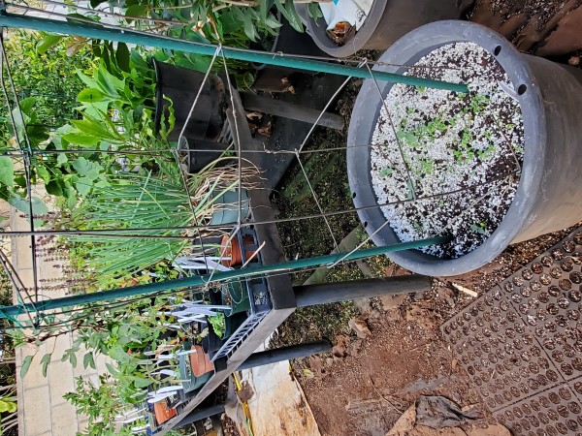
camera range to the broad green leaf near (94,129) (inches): 67.1
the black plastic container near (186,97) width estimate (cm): 24.9
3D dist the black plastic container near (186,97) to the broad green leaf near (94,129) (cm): 24.6
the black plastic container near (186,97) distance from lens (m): 1.713
